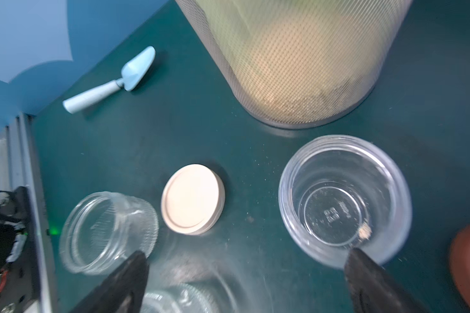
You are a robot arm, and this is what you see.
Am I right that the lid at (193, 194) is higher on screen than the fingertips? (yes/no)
Yes
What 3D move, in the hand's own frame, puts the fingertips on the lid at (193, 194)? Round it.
6 cm left, 9 cm down and 16 cm forward
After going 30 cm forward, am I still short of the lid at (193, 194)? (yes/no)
No
